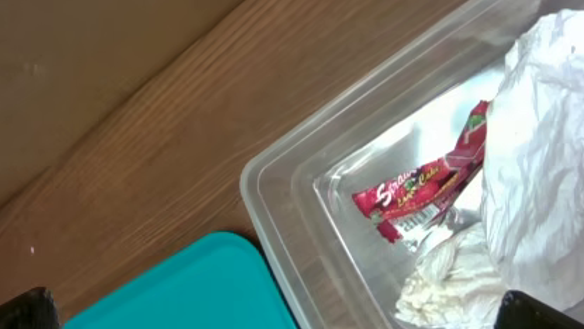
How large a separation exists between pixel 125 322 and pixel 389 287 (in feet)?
0.96

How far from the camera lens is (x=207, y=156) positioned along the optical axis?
45.7cm

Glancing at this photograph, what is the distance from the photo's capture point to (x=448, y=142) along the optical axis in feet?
1.18

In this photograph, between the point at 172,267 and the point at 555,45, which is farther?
the point at 172,267

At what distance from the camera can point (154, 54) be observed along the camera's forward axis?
0.46 metres

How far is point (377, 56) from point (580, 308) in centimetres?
23.4

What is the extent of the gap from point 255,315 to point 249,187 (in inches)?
6.40

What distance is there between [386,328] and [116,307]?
29.6 cm

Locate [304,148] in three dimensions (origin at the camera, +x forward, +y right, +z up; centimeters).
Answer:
(32.1, 0.8, 1.2)

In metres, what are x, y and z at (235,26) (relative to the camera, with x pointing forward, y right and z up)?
(0.450, -0.057, 0.139)

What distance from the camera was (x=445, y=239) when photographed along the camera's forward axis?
335 millimetres

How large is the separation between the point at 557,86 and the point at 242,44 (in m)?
0.28

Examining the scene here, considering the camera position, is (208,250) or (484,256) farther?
(208,250)

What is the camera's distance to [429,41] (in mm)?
272

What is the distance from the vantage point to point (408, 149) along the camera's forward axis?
0.37 m

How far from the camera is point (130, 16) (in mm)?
393

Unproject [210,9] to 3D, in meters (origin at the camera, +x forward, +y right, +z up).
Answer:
(0.435, -0.080, 0.151)

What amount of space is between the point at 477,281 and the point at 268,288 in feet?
0.60

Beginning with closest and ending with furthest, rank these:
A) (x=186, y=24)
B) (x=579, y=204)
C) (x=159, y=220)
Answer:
(x=579, y=204), (x=186, y=24), (x=159, y=220)

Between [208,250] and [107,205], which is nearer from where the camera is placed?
[208,250]

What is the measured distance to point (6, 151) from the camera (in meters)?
0.49

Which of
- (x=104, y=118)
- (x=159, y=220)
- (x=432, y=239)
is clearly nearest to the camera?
(x=432, y=239)

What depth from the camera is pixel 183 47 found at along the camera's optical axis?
0.47 meters
